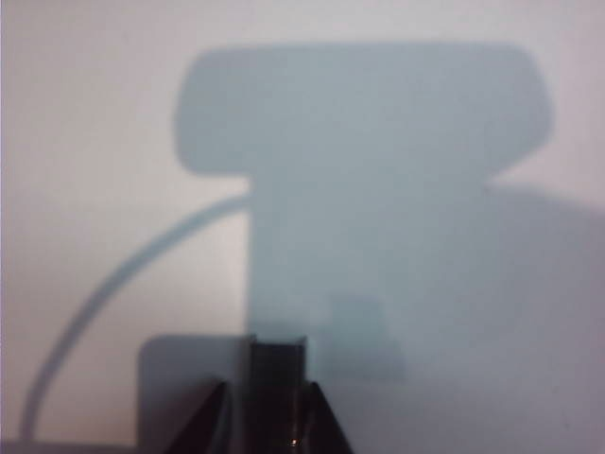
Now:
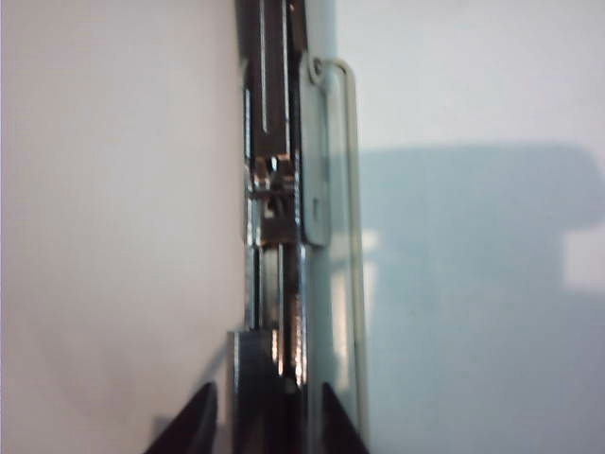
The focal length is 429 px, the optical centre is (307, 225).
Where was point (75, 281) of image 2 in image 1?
out of view
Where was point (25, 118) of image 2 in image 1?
out of view
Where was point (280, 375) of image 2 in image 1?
moved
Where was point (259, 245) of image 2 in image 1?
moved
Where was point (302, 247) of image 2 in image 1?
moved
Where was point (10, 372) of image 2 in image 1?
out of view
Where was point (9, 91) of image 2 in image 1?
out of view
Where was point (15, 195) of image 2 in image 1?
out of view
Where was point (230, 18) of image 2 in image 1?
out of view
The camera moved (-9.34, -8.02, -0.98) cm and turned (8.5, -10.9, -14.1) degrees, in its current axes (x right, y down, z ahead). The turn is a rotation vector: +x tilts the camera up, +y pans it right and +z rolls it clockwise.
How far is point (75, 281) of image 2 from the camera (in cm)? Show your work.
Match in image 1: out of view, so can't triangulate
Estimated depth ≈ 16.3 cm
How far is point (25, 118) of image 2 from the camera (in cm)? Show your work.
Match in image 1: out of view, so can't triangulate
Estimated depth ≈ 17.3 cm
